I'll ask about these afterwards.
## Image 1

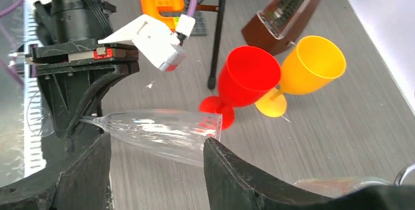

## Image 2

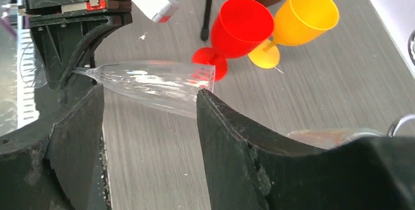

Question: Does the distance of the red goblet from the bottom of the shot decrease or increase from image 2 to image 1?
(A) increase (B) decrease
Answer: (B) decrease

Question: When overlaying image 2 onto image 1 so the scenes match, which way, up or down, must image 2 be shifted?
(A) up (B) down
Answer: (B) down

